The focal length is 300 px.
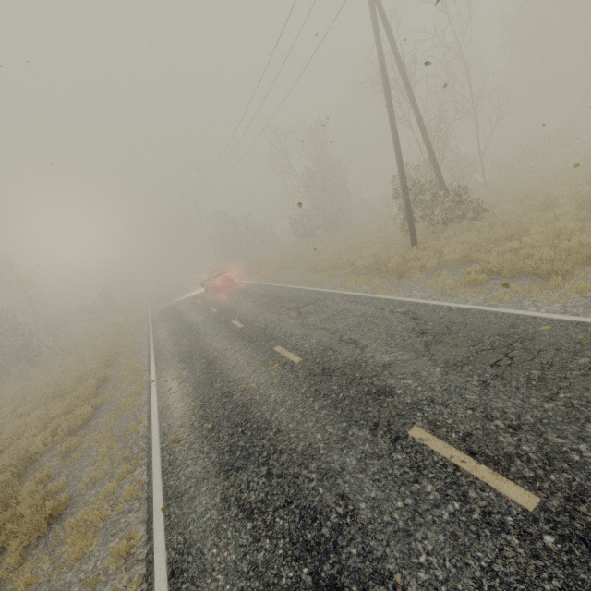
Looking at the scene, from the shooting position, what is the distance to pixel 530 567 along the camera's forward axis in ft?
8.04

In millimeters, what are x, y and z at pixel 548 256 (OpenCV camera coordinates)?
(5816, -904, 6805)

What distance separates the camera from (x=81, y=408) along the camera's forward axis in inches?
386

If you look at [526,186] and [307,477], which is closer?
[307,477]

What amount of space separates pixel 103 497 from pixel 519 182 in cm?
2214

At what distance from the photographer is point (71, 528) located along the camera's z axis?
5.41 m

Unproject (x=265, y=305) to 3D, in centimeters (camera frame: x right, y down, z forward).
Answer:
(-136, 44, 1344)

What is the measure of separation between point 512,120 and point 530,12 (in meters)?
12.1

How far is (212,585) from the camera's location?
3.37 metres

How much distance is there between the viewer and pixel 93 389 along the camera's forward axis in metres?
12.2

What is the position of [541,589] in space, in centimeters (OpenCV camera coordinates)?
(193, 231, 232)

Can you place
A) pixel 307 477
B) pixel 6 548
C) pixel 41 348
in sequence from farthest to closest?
pixel 41 348
pixel 6 548
pixel 307 477

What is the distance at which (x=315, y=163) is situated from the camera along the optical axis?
1110 inches

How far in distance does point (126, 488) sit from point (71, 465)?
288 cm

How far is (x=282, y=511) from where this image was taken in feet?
12.6

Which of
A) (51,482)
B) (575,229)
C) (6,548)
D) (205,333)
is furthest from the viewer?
(205,333)

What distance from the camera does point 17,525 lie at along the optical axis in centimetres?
588

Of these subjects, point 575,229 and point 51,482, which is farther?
point 575,229

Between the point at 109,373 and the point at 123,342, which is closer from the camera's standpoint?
the point at 109,373

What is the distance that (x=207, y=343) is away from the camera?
11.6 meters

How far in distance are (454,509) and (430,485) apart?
333mm
